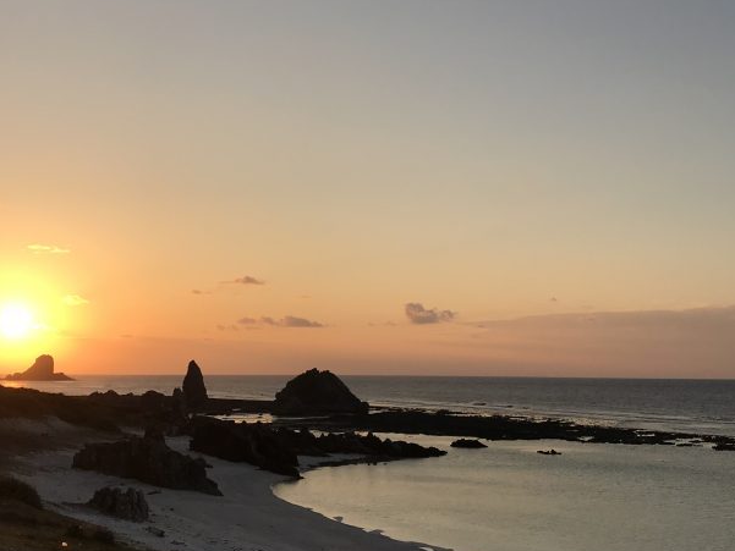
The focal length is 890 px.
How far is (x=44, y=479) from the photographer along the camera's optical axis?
155 feet

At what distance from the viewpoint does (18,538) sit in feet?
91.2

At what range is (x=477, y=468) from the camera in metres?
77.4

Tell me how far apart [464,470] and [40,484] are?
40.0m

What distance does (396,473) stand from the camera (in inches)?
2915

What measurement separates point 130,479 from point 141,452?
5.91ft

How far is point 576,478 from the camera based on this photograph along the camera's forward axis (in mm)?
69745

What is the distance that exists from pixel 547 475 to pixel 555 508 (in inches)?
677

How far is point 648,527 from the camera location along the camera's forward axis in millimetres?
48037

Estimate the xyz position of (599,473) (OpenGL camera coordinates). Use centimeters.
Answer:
(1934, -1652, -7336)

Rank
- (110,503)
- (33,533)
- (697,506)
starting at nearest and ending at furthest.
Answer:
(33,533)
(110,503)
(697,506)

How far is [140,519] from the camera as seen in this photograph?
37.9 metres

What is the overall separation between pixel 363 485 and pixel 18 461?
24586mm

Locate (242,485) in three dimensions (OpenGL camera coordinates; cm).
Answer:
(-843, -1432, -6054)

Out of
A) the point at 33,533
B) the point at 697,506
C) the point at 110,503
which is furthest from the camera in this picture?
the point at 697,506

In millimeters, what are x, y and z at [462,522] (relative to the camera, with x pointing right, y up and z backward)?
(5338, -13799, -49391)

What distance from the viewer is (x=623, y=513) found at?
52.8 metres

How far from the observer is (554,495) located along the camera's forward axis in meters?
60.3

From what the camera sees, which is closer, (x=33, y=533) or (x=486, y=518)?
(x=33, y=533)

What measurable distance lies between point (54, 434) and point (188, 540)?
40.3m

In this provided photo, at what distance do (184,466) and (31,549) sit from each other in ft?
87.8

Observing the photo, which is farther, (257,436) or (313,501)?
(257,436)

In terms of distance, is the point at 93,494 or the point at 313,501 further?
the point at 313,501
